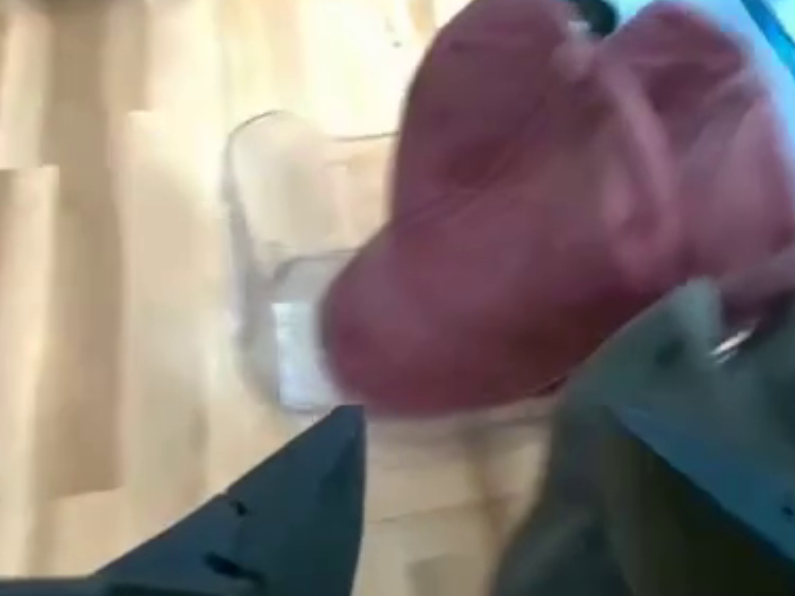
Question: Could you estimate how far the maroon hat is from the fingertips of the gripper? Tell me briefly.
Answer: It's 19.9 centimetres.

